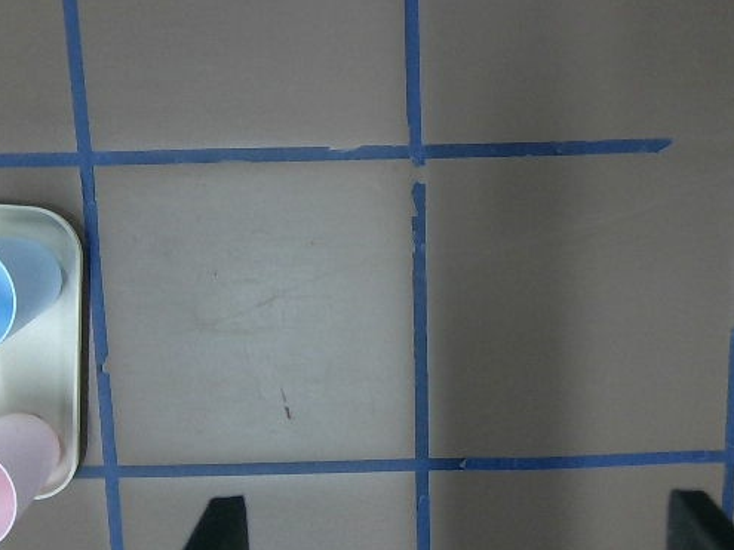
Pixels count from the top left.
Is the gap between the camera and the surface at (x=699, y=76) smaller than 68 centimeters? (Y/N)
Y.
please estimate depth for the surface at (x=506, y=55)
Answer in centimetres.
48.3 centimeters.
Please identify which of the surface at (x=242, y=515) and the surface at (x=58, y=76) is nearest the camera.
The surface at (x=242, y=515).
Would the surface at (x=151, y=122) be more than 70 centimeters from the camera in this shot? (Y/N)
N.
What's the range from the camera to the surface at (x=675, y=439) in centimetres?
52.8 centimeters.
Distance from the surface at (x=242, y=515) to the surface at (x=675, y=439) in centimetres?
47.3 centimeters.
